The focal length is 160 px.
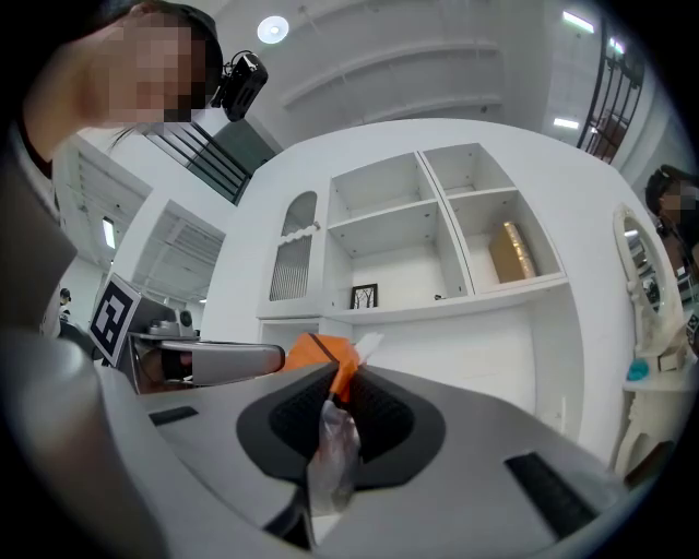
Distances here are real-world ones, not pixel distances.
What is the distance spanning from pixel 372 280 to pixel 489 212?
1.694 ft

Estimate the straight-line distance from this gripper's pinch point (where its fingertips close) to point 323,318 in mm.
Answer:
372

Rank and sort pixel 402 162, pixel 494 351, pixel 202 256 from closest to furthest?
1. pixel 494 351
2. pixel 402 162
3. pixel 202 256

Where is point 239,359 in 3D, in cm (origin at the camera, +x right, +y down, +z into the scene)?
(-8.9, 6.6, 11.0)

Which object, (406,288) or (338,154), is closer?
(406,288)

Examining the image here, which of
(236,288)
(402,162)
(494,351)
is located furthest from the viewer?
(236,288)

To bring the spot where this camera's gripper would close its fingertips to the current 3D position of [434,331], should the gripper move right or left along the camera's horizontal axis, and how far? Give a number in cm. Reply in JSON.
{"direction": "right", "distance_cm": 30.0}

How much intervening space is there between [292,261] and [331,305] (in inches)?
8.74

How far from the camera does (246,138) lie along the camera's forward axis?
7.186ft

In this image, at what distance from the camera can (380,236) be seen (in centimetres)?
61.7

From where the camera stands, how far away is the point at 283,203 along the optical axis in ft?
2.474

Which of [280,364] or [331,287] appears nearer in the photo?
[280,364]

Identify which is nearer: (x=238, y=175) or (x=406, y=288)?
(x=406, y=288)

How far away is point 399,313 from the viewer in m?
0.428

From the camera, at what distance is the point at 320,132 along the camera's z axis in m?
2.446

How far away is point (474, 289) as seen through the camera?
32.6cm

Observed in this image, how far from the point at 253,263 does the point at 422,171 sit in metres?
1.191

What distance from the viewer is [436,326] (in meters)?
0.528

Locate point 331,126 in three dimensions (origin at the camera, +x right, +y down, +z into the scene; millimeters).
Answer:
(-342, -2769, 2344)

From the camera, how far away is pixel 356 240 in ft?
2.112

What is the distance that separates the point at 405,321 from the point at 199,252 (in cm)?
315.0

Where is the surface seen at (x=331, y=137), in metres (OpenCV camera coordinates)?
(-0.209, -1.567, 1.485)

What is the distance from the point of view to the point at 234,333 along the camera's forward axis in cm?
95.5

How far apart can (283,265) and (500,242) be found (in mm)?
780

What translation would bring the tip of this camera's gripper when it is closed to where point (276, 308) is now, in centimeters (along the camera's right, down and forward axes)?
(-24.2, 4.8, 42.0)

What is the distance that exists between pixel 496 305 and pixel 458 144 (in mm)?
623

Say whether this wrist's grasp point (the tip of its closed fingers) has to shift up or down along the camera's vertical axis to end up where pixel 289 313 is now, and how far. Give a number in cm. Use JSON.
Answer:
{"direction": "down", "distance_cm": 5.9}
